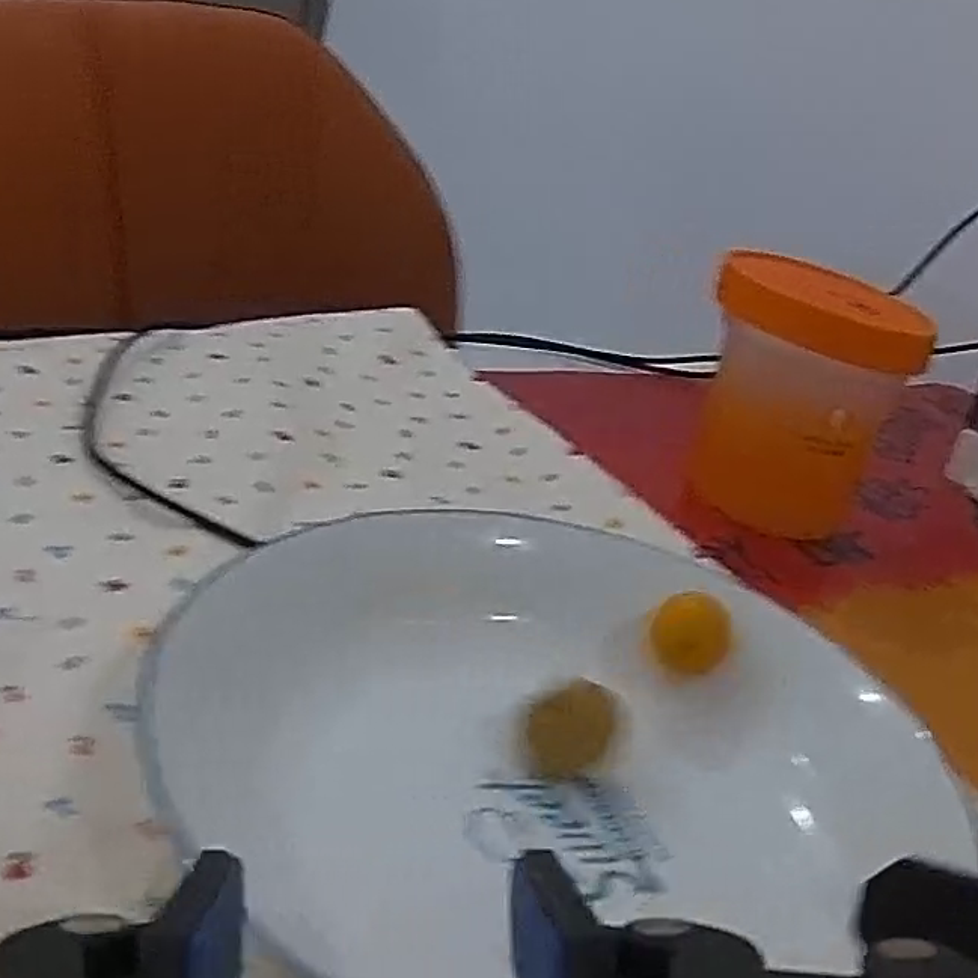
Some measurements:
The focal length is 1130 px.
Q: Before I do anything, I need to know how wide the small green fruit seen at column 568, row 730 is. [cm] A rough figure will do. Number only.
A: 3
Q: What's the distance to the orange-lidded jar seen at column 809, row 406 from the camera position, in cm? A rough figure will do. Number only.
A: 44
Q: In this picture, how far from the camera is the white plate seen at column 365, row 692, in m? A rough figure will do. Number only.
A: 0.30
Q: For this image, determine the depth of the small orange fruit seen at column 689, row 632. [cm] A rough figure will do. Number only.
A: 32
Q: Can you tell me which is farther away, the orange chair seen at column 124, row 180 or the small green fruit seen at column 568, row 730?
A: orange chair
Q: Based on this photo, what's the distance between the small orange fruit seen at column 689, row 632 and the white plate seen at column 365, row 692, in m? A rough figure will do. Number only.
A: 0.10
